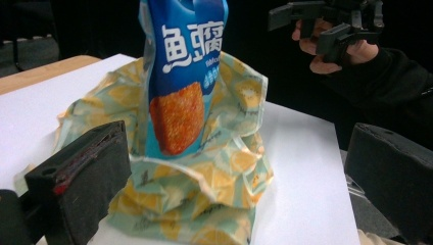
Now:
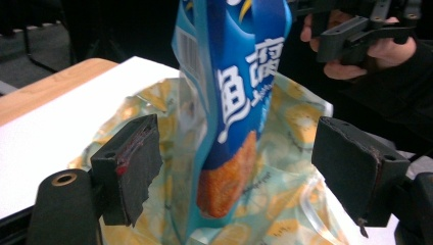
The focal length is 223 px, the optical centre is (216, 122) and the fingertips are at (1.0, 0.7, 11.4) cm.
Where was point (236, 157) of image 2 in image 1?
[182, 94]
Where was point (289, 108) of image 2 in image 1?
[238, 83]
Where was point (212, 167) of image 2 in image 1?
[161, 94]
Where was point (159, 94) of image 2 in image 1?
[135, 72]
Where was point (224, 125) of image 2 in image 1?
[167, 62]
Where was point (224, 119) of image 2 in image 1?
[167, 59]
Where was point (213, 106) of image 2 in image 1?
[157, 44]
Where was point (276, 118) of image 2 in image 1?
[230, 95]
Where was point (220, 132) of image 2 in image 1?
[163, 64]
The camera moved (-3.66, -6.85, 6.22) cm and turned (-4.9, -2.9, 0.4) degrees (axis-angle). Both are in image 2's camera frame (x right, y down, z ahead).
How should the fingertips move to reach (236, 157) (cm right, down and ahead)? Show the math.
Match in image 1: (182, 94)
Lens distortion: small
With the camera's turn undone = (182, 94) rotated by (4.9, 2.9, -0.4) degrees = (193, 75)
Disparity in y = 75 - 157 = -82 px
Pixels from centre = 75 - 122 = -47 px
Depth = (focal length * move down - pixels from centre * move ahead) / disparity = (223 * (-6.85) - (-47) * 6.22) / (-82) = (-1527.55 - (-292.34)) / (-82) = -1235.21 / (-82) = 15.1 cm
Right of the camera = (x - centre x) * depth / focal length = (236 - 216) * 15.1 / 223 = 1.4 cm
Down from the camera = (y - centre y) * depth / focal length = (157 - 122) * 15.1 / 223 = 2.4 cm
From the fingertips = (right, down, depth) - fingertips = (1.4, 2.4, 15.1) - (1.0, 0.7, 11.4) = (0.4, 1.7, 3.7) cm
Would the fingertips close on that exact spot? no
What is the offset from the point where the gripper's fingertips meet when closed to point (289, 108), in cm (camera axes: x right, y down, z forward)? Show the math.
Match in image 1: (238, 83)
Lens distortion: small
With the camera's turn undone = (238, 83) rotated by (4.9, 2.9, -0.4) degrees = (250, 62)
Disparity in y = 62 - 108 = -46 px
Pixels from centre = 62 - 122 = -60 px
Depth = (focal length * move down - pixels from centre * move ahead) / disparity = (223 * (-6.85) - (-60) * 6.22) / (-46) = (-1527.55 - (-373.2)) / (-46) = -1154.35 / (-46) = 25.1 cm
Right of the camera = (x - centre x) * depth / focal length = (289 - 216) * 25.1 / 223 = 8.2 cm
Down from the camera = (y - centre y) * depth / focal length = (108 - 122) * 25.1 / 223 = -1.6 cm
From the fingertips = (right, down, depth) - fingertips = (8.2, -1.6, 25.1) - (1.0, 0.7, 11.4) = (7.2, -2.3, 13.7) cm
Would the fingertips close on that exact spot? no
